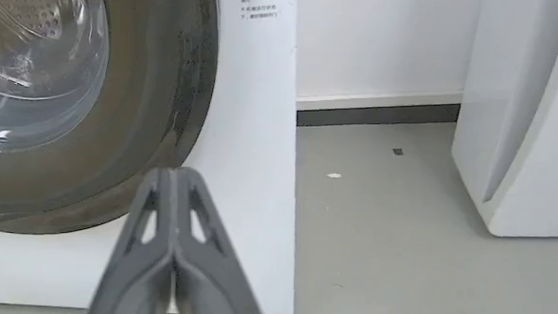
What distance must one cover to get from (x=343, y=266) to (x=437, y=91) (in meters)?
0.44

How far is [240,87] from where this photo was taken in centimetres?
43.5

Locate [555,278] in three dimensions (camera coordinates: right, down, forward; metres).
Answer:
(0.379, 0.170, 0.759)

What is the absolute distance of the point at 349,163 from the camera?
973 mm

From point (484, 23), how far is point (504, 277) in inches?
14.41

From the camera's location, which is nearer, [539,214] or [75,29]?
[75,29]

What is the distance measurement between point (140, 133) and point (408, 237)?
54.2 cm

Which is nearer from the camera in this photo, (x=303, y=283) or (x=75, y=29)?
(x=75, y=29)

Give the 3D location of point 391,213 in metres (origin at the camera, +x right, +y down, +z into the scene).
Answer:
(0.183, 0.094, 0.865)

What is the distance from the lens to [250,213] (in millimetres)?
530

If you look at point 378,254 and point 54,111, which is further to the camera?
point 378,254

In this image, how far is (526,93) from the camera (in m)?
0.69

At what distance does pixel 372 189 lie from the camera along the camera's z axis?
0.91 m

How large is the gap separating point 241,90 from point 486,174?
499 mm

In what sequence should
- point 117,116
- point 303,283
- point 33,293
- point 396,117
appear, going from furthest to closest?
point 396,117
point 303,283
point 33,293
point 117,116

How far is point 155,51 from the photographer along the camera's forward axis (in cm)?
36.6

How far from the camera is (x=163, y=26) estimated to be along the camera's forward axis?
0.35 m

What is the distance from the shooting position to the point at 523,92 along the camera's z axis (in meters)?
0.69

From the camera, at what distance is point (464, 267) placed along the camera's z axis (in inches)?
30.54

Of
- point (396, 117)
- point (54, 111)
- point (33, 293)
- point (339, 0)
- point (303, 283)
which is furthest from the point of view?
point (396, 117)

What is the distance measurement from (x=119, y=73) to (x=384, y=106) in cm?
73.5

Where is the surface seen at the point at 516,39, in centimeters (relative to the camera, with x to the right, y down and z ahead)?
(29.3, -15.0, 67.7)

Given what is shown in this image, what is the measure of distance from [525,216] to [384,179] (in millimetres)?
229
